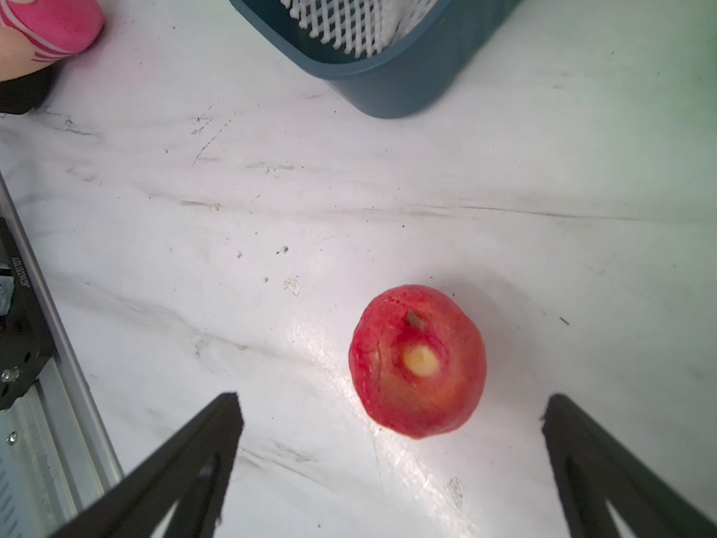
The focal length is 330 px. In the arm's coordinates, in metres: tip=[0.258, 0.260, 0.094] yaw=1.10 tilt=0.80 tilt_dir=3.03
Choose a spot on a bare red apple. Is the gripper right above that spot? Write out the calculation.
Bare red apple: pixel (416, 349)
Spot straight below the gripper: (414, 405)
Offset right in the image ≈ 0.000 m
Offset up in the image ≈ 0.017 m
Image right, in the arm's axes = (cos(yaw), sin(yaw)) = (cos(1.10), sin(1.10)) = (0.454, 0.891)
Image up, in the arm's axes = (-sin(yaw), cos(yaw)) = (-0.891, 0.454)
Move = offset right × image right + offset up × image up = 0.000 × (0.454, 0.891) + 0.017 × (-0.891, 0.454) = (-0.015, 0.008) m
Target = tip + move = (0.258, 0.260) + (-0.015, 0.008) = (0.243, 0.268) m
Distance to move = √((-0.015)² + 0.008²) = 0.017 m
Lined up (within 0.02 m)? 0.017 < 0.02, so yes
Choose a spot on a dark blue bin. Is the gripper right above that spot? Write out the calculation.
Dark blue bin: pixel (397, 81)
Spot straight below the gripper: (414, 405)
Offset right in the image ≈ -0.012 m
Offset up in the image ≈ 0.135 m
Image right, in the arm's axes = (cos(yaw), sin(yaw)) = (cos(1.10), sin(1.10)) = (0.454, 0.891)
Image up, in the arm's axes = (-sin(yaw), cos(yaw)) = (-0.891, 0.454)
Move = offset right × image right + offset up × image up = -0.012 × (0.454, 0.891) + 0.135 × (-0.891, 0.454) = (-0.126, 0.051) m
Target = tip + move = (0.258, 0.260) + (-0.126, 0.051) = (0.132, 0.311) m
Distance to move = √((-0.126)² + 0.051²) = 0.136 m
Lined up (within 0.02 m)? 0.136 ≥ 0.02, so no
